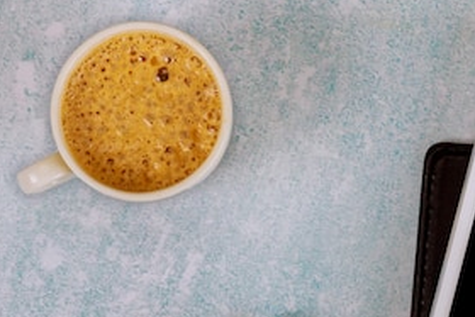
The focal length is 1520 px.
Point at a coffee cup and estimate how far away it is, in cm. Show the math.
Location: (136, 116)
Endpoints: (19, 183), (219, 66)
Span in the image = sqrt((219 - 19)^2 + (183 - 66)^2) = 232 px
Physical span: about 8.6 cm
Distance = focal length * physical span / span in the image = 1520 * 8.6 / 232 = 56.3 cm
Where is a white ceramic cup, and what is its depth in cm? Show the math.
Location: (70, 165)
Endpoints: (19, 183), (221, 68)
Span in the image = sqrt((221 - 19)^2 + (183 - 68)^2) = 232 px
Physical span: about 8.5 cm
Distance = focal length * physical span / span in the image = 1520 * 8.5 / 232 = 55.7 cm
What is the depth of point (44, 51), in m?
0.58
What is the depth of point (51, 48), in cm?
58.5
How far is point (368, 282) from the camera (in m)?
0.58
